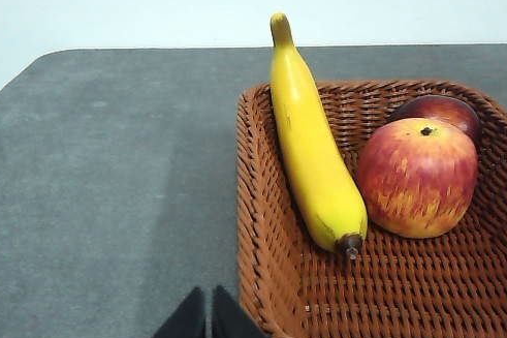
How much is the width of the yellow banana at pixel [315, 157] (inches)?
1.5

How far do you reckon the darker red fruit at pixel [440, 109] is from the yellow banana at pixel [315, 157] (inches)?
3.9

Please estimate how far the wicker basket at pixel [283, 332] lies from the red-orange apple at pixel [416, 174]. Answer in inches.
5.7

